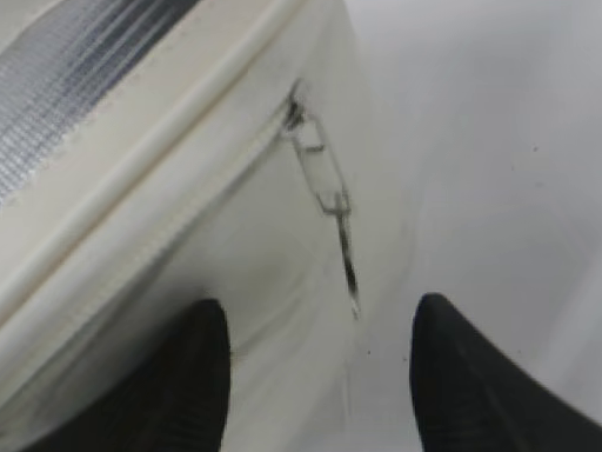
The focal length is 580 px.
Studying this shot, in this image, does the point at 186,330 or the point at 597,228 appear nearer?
the point at 186,330

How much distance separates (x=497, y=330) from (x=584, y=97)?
0.092m

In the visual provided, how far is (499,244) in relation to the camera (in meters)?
0.198

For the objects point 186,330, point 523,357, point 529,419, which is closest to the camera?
point 529,419

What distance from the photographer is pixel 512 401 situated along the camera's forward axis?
7.9 centimetres

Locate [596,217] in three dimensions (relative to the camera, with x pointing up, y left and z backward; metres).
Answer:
(0.003, -0.099, -0.190)

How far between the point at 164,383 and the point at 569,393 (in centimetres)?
14.0

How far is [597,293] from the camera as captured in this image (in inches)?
7.14

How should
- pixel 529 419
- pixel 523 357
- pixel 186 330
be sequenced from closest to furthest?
pixel 529 419, pixel 186 330, pixel 523 357

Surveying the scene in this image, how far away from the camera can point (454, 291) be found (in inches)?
7.89

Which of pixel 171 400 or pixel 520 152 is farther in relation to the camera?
pixel 520 152

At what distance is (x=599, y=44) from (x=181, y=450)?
21.1cm

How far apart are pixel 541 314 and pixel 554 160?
0.184ft

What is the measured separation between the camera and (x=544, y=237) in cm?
19.4

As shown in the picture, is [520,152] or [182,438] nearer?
[182,438]

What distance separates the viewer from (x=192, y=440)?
94mm

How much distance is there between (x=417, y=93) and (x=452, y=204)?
2.06 inches

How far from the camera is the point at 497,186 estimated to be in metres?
0.206

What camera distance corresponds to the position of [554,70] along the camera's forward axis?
0.716 ft

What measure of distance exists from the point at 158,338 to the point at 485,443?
66 millimetres

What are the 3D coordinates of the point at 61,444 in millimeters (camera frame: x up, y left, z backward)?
(-27, 29, -72)

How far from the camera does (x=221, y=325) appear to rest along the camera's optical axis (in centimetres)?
11.4

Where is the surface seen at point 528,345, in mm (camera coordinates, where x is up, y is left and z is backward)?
(-39, -74, -185)
